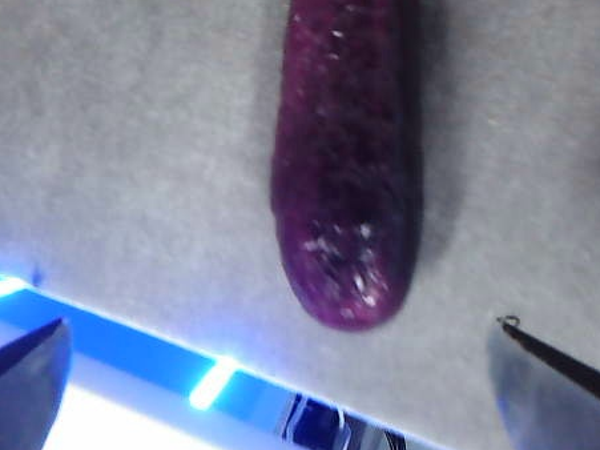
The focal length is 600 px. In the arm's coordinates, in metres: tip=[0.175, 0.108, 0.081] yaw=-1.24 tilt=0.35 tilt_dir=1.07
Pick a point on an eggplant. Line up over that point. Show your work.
Eggplant: pixel (350, 113)
Where the gripper would land: (318, 293)
Offset right in the picture ≈ 0.008 m
Offset up in the picture ≈ 0.051 m
Picture right, in the arm's axes = (cos(yaw), sin(yaw)) = (cos(-1.24), sin(-1.24)) = (0.325, -0.946)
Picture up, in the arm's axes = (-sin(yaw), cos(yaw)) = (0.946, 0.325)
Move = offset right · picture right + offset up · picture up = 0.008 · (0.325, -0.946) + 0.051 · (0.946, 0.325) = (0.051, 0.009) m
Goal = tip + move = (0.175, 0.108) + (0.051, 0.009) = (0.226, 0.117) m
Distance to move = √(0.051² + 0.009²) = 0.052 m
Lined up already (within 0.02 m)? 0.052 ≥ 0.02, so no
